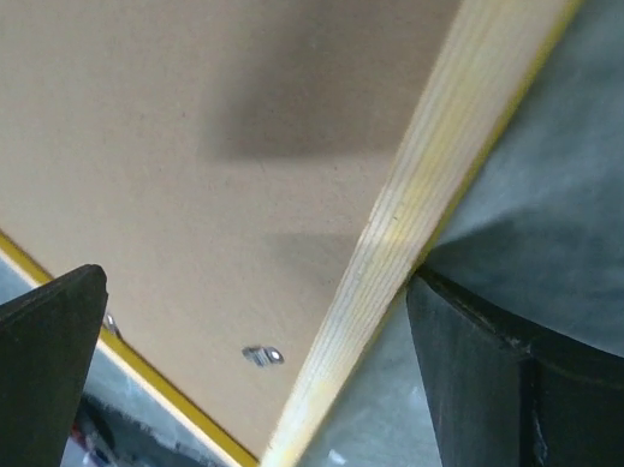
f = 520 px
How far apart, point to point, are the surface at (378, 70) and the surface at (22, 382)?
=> Approx. 10.1 centimeters.
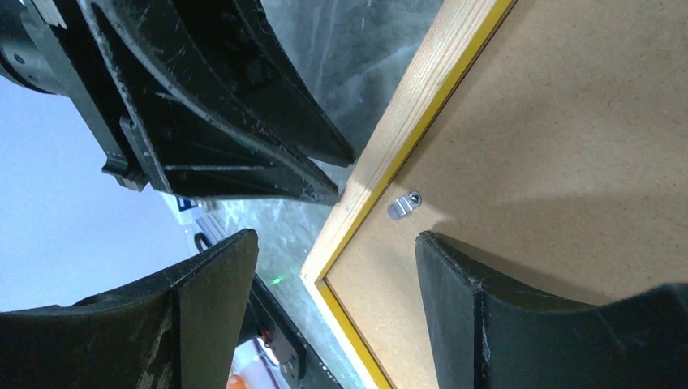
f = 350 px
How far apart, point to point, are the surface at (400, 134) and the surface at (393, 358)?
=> Approx. 14.2 centimeters.
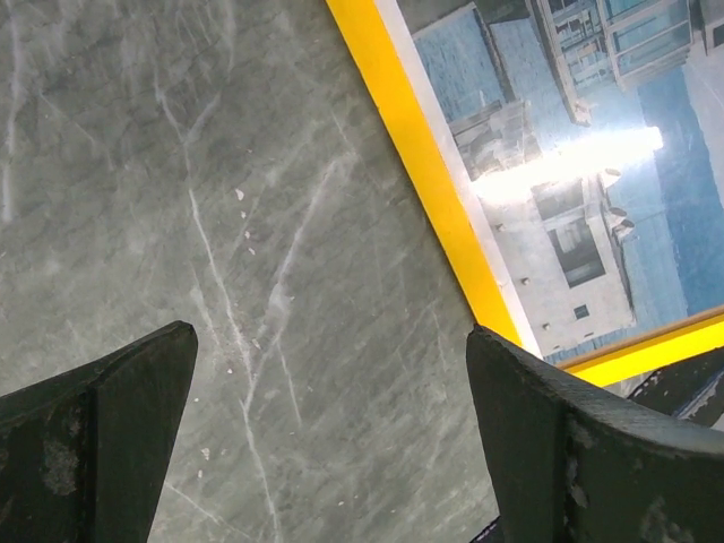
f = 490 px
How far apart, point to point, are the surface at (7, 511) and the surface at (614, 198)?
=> Approx. 30.1 centimeters.
